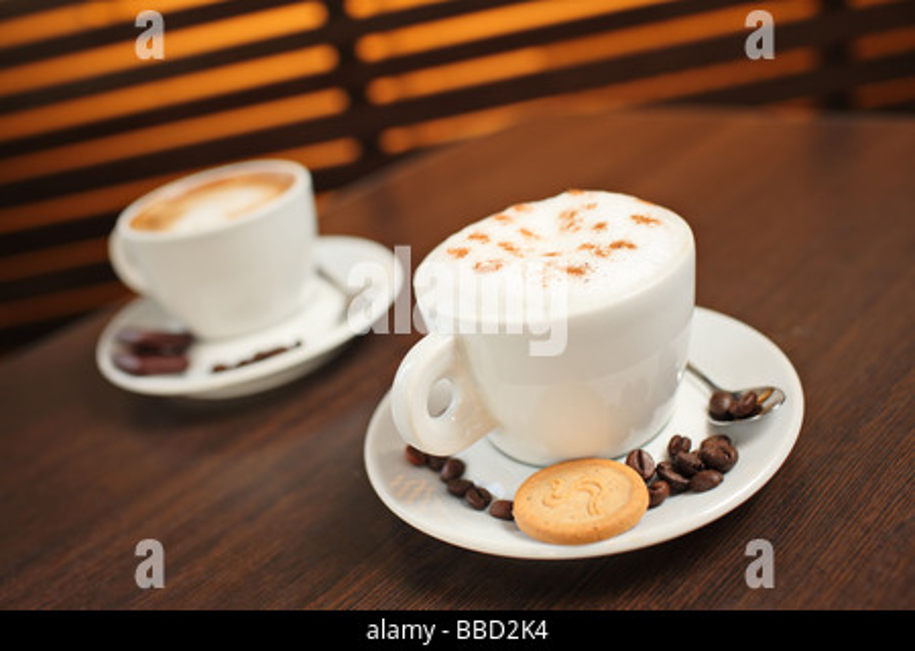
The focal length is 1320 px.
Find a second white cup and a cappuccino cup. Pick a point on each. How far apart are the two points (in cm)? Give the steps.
Second white cup: pixel (222, 247), depth ≈ 61.8 cm
Cappuccino cup: pixel (550, 330), depth ≈ 43.7 cm
Difference across the image ≈ 14.5 cm
Depth difference = 61.8 - 43.7 = 18.1 cm
Distance = sqrt(difference across the image^2 + depth difference^2) = sqrt(14.5^2 + 18.1^2) = 23.2 cm
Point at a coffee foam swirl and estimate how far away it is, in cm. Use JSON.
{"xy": [554, 253], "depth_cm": 46.6}
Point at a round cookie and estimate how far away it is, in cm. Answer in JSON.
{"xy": [580, 501], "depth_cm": 44.3}
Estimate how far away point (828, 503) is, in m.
0.46
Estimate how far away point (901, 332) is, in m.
0.54
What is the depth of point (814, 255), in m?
0.62
